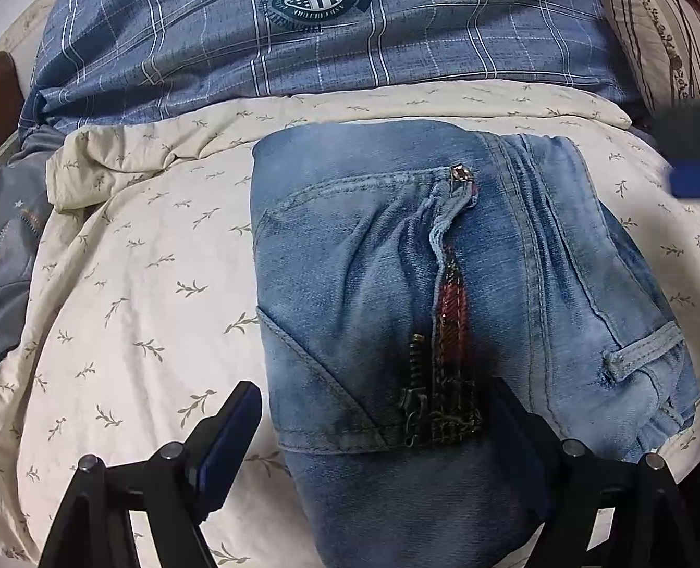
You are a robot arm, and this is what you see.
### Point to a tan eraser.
not in frame

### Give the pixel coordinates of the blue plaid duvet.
(x=315, y=35)

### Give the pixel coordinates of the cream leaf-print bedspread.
(x=132, y=306)

